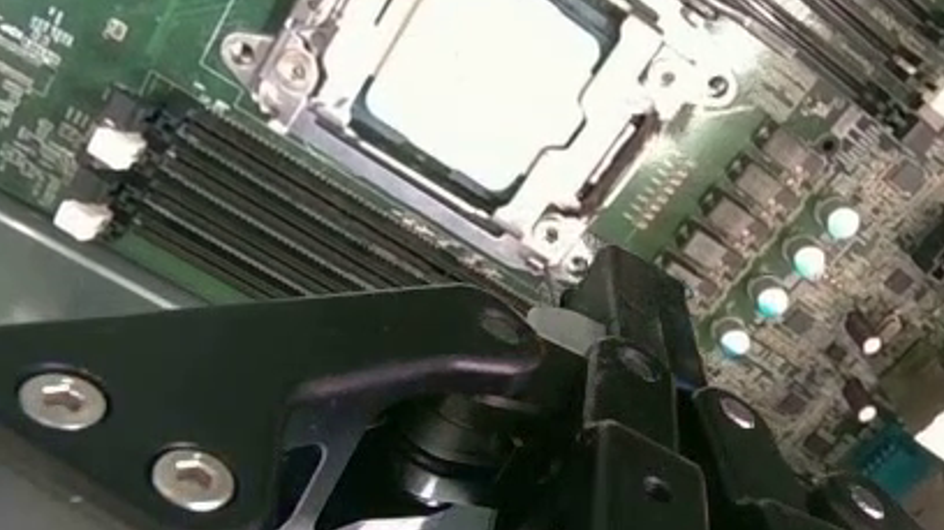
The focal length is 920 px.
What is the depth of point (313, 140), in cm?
22.1
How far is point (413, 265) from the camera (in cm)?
23.6
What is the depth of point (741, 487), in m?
0.108
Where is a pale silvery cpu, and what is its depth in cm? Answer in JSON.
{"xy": [482, 59], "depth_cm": 20.6}
